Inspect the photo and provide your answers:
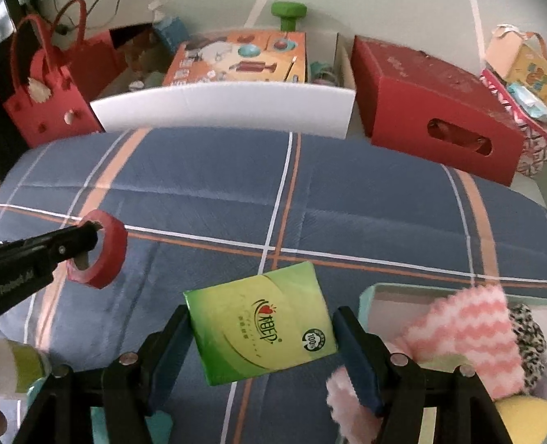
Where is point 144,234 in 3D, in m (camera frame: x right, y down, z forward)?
(-0.118, 0.010, 0.211)

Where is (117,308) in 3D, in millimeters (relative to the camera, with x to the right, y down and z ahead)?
(-131, 71, 174)

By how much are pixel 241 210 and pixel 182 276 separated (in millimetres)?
77

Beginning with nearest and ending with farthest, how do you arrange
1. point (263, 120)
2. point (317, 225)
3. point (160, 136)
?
point (317, 225), point (160, 136), point (263, 120)

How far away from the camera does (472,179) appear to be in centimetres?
25.7

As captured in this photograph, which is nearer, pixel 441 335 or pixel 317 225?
pixel 441 335

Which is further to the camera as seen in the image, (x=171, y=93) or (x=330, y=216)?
(x=171, y=93)

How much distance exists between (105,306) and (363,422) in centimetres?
21.4

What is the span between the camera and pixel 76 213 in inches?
8.87

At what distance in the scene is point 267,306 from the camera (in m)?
0.107

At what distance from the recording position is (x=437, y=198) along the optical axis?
23.4 cm

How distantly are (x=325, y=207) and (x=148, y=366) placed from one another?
0.631 feet

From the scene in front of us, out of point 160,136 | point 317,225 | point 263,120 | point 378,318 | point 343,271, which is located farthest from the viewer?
point 263,120

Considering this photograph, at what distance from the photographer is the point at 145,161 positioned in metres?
0.263

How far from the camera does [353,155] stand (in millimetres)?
264

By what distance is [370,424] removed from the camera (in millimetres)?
96

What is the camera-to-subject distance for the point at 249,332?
0.333ft

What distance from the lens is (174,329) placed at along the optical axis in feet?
0.281

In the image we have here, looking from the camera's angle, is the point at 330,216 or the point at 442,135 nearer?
the point at 330,216

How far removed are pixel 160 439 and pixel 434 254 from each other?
0.872 ft

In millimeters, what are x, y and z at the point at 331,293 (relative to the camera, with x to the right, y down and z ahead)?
(44, 54, 182)

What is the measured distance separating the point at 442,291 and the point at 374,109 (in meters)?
0.281

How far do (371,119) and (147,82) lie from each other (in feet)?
1.233
